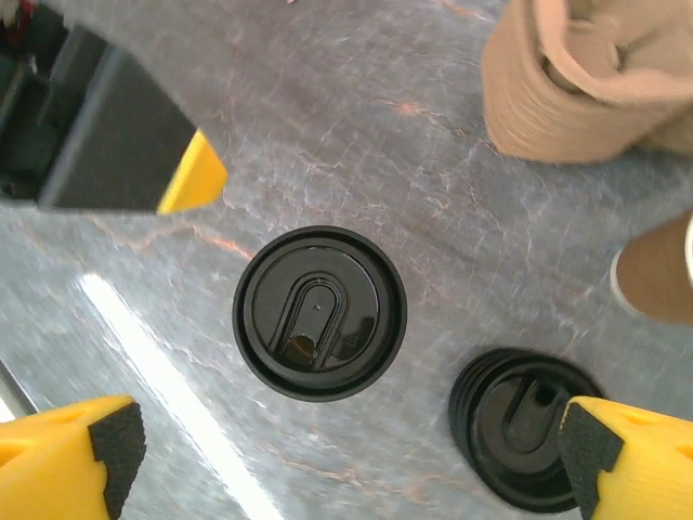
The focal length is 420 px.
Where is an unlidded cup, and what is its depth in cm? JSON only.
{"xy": [653, 268], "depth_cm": 25.9}
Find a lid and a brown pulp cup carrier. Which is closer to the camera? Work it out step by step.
Lid: pixel (321, 298), depth ≈ 21.0 cm
Brown pulp cup carrier: pixel (545, 116), depth ≈ 23.7 cm
Compare the depths: 21.0 < 23.7
Closer to the camera: lid
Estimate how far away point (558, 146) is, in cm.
26.0
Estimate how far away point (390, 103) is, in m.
0.34
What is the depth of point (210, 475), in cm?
29.4
